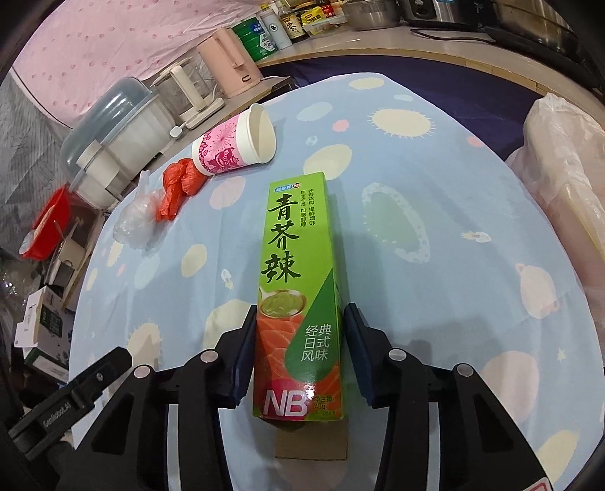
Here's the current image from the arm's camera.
gripper aperture needed for the green box @ (299, 264) in centimeters? No need to be exact. 4cm
